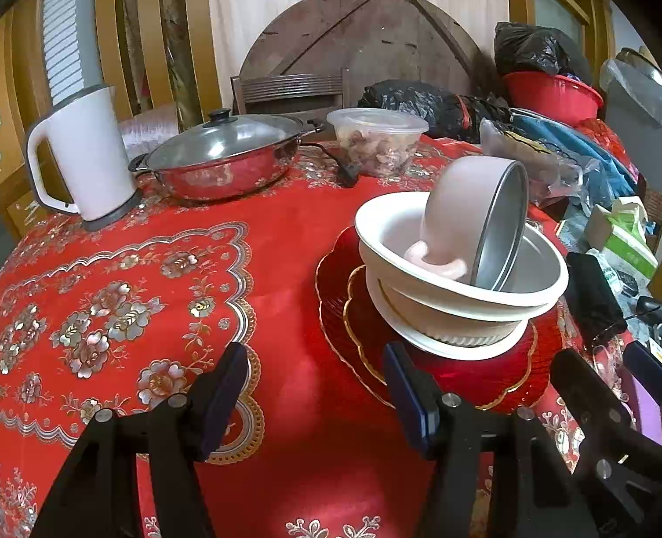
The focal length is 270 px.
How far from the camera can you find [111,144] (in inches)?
11.90

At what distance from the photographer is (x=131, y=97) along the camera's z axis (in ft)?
2.16

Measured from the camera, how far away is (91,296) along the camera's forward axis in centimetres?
23.2

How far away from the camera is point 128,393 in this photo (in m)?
0.16

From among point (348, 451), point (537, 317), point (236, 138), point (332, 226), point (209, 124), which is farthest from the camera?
point (236, 138)

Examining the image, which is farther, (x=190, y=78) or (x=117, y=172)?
(x=190, y=78)

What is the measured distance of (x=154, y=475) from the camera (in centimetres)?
3.9

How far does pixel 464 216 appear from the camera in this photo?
0.12m

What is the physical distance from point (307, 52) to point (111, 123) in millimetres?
774

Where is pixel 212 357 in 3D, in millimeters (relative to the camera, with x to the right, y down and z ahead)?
(-93, 70, 193)

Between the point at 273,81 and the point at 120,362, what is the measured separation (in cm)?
85.6

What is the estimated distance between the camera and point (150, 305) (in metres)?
0.23

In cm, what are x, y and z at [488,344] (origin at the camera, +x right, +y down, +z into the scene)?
(9.8, 4.6, 14.3)

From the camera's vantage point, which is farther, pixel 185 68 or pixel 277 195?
pixel 185 68

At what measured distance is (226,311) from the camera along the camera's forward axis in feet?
0.74

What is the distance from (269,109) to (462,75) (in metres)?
0.90

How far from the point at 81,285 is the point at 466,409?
413mm

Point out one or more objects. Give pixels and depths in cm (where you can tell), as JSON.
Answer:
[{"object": "white bowl", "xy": [393, 234], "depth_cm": 19.3}, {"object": "lidded steel pot", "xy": [222, 155]}, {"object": "red gold-rimmed plate", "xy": [362, 336], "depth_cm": 17.7}, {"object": "plastic food tub", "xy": [378, 140], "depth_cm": 36.7}, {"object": "white plate", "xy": [459, 352], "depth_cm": 14.1}, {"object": "ribbed beige bowl", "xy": [441, 322], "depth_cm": 13.9}]
